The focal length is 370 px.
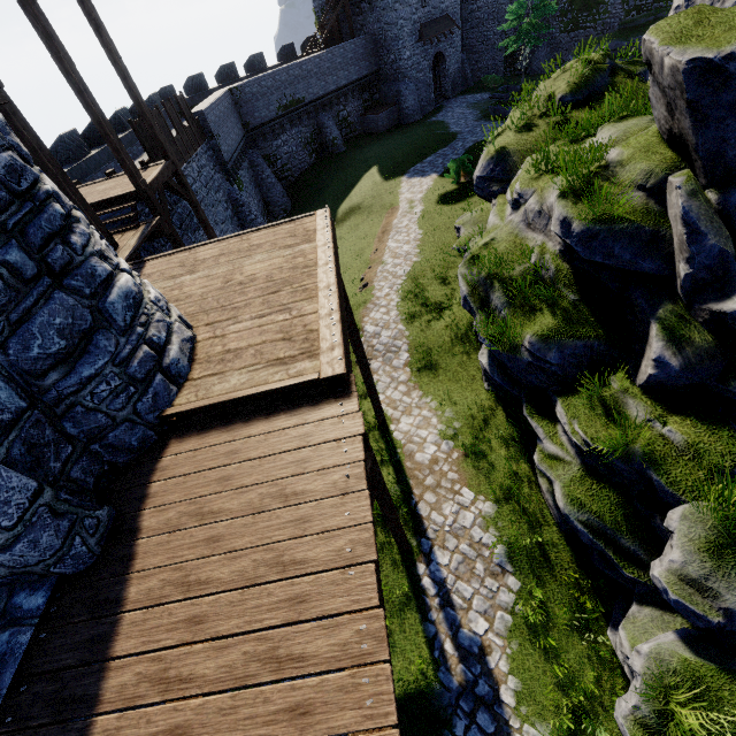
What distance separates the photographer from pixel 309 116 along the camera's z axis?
30.8 metres

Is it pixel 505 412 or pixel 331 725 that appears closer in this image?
pixel 331 725

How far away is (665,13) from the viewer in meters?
28.9

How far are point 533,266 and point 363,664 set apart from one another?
7.98 m

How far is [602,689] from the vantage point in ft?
20.3

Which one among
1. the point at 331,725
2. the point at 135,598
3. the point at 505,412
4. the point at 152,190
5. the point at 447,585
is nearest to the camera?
the point at 331,725

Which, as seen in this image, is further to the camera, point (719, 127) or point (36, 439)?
point (719, 127)

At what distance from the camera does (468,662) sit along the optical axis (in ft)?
22.5

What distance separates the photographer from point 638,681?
199 inches

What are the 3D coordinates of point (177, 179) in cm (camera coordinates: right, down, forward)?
(-682, -674, 1320)

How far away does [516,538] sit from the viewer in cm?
784

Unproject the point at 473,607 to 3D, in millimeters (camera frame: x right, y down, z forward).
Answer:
(2102, 4790, 7352)

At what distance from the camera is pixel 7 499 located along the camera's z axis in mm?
2918

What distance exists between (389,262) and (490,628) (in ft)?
46.2

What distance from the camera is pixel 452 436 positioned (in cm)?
991

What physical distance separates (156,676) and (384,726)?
67.3 inches

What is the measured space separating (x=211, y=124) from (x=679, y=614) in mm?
25734

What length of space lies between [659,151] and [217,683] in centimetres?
998

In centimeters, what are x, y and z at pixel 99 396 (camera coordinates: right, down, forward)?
(-289, 30, 396)

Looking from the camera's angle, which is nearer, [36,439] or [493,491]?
[36,439]

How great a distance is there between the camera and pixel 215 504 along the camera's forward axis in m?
3.61

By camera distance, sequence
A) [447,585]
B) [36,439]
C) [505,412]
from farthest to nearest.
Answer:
[505,412] > [447,585] > [36,439]

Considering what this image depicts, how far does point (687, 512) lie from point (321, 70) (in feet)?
121
